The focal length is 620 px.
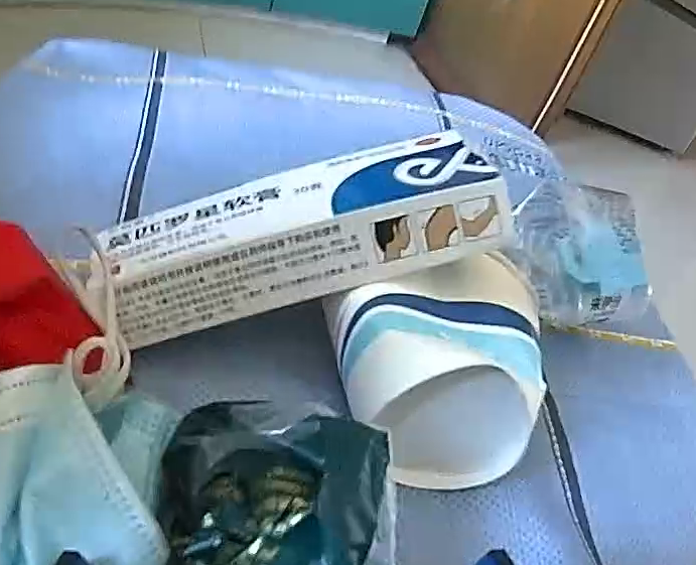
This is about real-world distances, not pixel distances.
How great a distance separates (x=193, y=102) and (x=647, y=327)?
0.248 meters

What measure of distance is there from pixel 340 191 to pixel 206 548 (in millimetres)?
112

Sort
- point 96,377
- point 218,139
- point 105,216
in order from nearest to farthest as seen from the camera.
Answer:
point 96,377 < point 105,216 < point 218,139

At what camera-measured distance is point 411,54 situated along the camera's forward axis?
5.450ft

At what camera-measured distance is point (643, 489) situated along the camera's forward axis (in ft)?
0.674

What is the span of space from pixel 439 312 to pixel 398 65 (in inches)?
59.46

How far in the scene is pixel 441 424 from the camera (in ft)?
0.536

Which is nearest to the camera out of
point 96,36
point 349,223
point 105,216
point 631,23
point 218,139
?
point 349,223

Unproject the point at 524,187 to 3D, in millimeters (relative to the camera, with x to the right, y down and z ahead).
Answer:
(97, -54, 330)

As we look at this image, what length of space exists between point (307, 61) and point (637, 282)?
1311 mm

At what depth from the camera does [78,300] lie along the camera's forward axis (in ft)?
0.530

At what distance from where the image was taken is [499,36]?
1307mm

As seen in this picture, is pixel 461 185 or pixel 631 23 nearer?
pixel 461 185

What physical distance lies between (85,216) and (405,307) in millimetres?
125

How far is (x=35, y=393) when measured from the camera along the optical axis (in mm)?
109

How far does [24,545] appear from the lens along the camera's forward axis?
98 millimetres

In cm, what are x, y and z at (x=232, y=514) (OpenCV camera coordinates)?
(-2.2, 4.4, 11.1)

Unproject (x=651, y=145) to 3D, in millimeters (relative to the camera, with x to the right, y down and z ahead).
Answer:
(1055, -516, 1953)

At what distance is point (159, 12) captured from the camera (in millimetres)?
1401

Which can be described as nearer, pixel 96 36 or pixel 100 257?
pixel 100 257

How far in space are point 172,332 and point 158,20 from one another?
141.8 centimetres

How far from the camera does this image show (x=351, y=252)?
0.177 metres

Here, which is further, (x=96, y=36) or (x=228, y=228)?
(x=96, y=36)
